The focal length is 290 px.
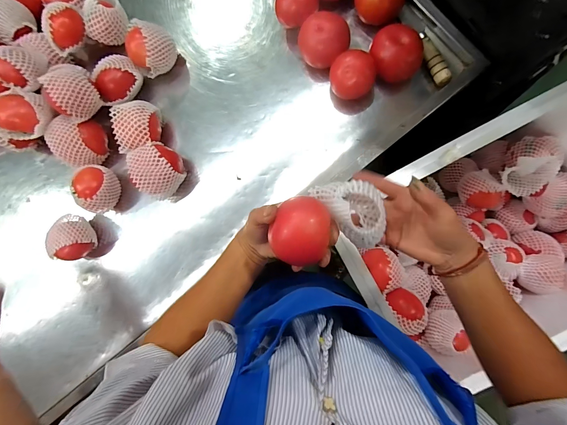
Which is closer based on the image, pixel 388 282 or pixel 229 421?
pixel 229 421

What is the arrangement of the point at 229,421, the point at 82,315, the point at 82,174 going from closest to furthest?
the point at 229,421 → the point at 82,174 → the point at 82,315

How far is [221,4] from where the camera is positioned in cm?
56.1

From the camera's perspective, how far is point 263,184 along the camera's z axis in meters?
0.54

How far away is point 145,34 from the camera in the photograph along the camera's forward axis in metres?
0.50

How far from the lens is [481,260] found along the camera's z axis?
30.7cm

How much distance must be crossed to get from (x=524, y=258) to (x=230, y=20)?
0.74 metres

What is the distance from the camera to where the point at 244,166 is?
537mm

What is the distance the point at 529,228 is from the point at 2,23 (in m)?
1.10

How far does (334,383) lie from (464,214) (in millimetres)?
545

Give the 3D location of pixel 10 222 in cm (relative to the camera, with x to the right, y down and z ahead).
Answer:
(-57.2, 2.0, 61.2)

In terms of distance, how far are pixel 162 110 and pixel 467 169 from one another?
25.92 inches

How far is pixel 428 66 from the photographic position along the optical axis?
487mm

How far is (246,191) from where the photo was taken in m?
0.54

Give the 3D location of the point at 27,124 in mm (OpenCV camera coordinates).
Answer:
(-447, -155, 504)

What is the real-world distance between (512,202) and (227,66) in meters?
0.66

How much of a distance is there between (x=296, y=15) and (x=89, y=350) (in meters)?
0.72

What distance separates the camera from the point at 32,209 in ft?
2.02

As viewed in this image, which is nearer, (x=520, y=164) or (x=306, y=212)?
(x=306, y=212)

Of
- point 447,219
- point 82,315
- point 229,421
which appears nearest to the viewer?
point 229,421

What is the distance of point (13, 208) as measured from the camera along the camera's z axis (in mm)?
611

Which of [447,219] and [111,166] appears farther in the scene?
[111,166]

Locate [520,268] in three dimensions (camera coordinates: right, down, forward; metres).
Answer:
(0.452, 0.107, 0.549)
